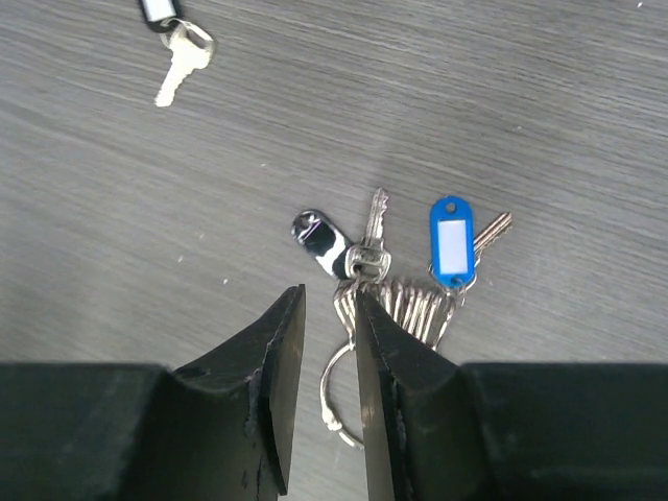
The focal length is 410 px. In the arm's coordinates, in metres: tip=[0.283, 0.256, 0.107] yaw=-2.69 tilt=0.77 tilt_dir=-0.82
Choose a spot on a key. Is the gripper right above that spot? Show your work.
Key: pixel (367, 258)
Where the gripper would land: (372, 259)
Error right in the image ≈ -0.003 m
Error up in the image ≈ 0.001 m
Image right, in the arm's axes = (cos(yaw), sin(yaw)) = (cos(-2.69), sin(-2.69)) = (-0.900, -0.436)
Image up, in the arm's axes = (-sin(yaw), cos(yaw)) = (0.436, -0.900)
Move = error right · image right + error up · image up = -0.003 · (-0.900, -0.436) + 0.001 · (0.436, -0.900) = (0.003, 0.000) m
Target = tip + move = (0.283, 0.256) + (0.003, 0.000) = (0.286, 0.256) m
Length of the move = √(0.003² + 0.000²) = 0.003 m
Lined up (within 0.02 m)? 0.003 < 0.02, so yes
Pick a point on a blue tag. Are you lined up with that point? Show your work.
Blue tag: pixel (451, 218)
Where the gripper would land: (372, 259)
Error right in the image ≈ 0.042 m
Error up in the image ≈ 0.025 m
Image right, in the arm's axes = (cos(yaw), sin(yaw)) = (cos(-2.69), sin(-2.69)) = (-0.900, -0.436)
Image up, in the arm's axes = (-sin(yaw), cos(yaw)) = (0.436, -0.900)
Move = error right · image right + error up · image up = 0.042 · (-0.900, -0.436) + 0.025 · (0.436, -0.900) = (-0.027, -0.041) m
Target = tip + move = (0.283, 0.256) + (-0.027, -0.041) = (0.256, 0.215) m
Length of the move = √((-0.027)² + (-0.041)²) = 0.049 m
Lined up (within 0.02 m)? 0.049 ≥ 0.02, so no
